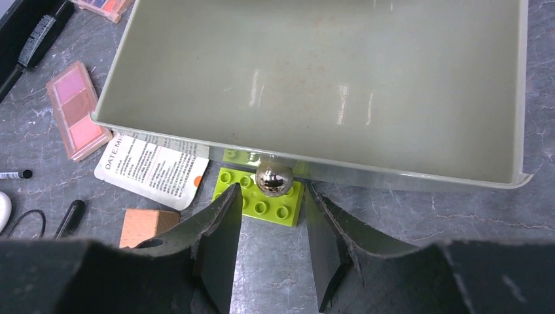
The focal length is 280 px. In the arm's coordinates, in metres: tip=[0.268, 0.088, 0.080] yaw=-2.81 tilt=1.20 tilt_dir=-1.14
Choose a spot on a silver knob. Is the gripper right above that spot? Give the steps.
Silver knob: at (274, 174)
Going straight down, the gripper lands at: (280, 195)
Gap right in the picture ≈ -0.002 m
Gap up in the picture ≈ 0.011 m
Picture right, in the arm's axes = (cos(yaw), sin(yaw)) = (cos(-2.81), sin(-2.81)) = (-0.946, -0.326)
Picture up, in the arm's axes = (-sin(yaw), cos(yaw)) = (0.326, -0.946)
Move = gap right * picture right + gap up * picture up = -0.002 * (-0.946, -0.326) + 0.011 * (0.326, -0.946) = (0.005, -0.010) m
Goal = tip + move = (0.268, 0.088) + (0.005, -0.010) = (0.273, 0.078) m
Length of the move = sqrt(0.005^2 + (-0.010)^2) = 0.011 m
Lined up (within 0.02 m)? 0.011 < 0.02, so yes
